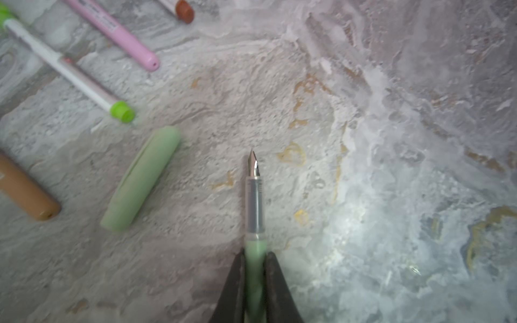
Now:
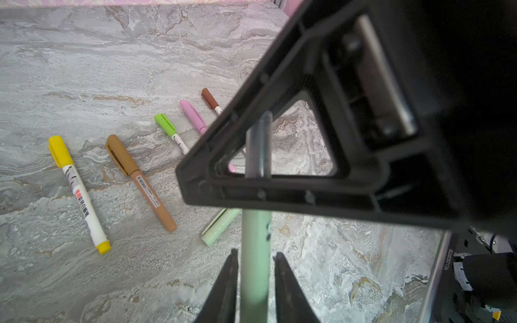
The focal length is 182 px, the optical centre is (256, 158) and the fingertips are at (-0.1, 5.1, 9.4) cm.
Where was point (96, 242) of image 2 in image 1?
out of view
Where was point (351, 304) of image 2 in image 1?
[470, 270]
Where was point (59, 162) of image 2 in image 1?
out of view
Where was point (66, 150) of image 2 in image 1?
out of view
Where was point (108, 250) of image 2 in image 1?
out of view
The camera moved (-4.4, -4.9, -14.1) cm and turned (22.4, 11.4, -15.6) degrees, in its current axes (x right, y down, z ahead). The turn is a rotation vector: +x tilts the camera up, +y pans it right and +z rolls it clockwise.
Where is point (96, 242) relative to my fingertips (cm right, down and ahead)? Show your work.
In image 1: out of view, so can't triangulate
Estimated depth ~ 17.4 cm
Right of the camera ~ -15.4 cm
Down from the camera ~ 7.6 cm
Offset = (right, down, depth) - fingertips = (-15.4, 7.6, 17.4) - (-0.1, 5.1, 9.4) = (-15.3, 2.5, 8.0) cm
Would the fingertips close on that exact spot? no
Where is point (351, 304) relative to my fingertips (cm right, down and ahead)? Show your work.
In image 1: (470, 270)
Lens distortion: small
Corrected for the turn = (470, 270) rotated by (-22.4, -11.4, 15.6) degrees = (418, 434)
Disparity in y = 434 - 304 = 130 px
Pixels from centre = 434 - 158 = 276 px
Depth = (focal length * move down - pixels from centre * move ahead) / disparity = (182 * (-4.9) - 276 * (-14.1)) / 130 = (-891.8 - (-3891.6)) / 130 = 2999.8 / 130 = 23.1 cm
Right of the camera ~ 12.1 cm
Down from the camera ~ 17.4 cm
Offset = (right, down, depth) - fingertips = (12.1, 17.4, 23.1) - (-0.1, 5.1, 9.4) = (12.2, 12.3, 13.7) cm
Would the fingertips close on that exact spot? no
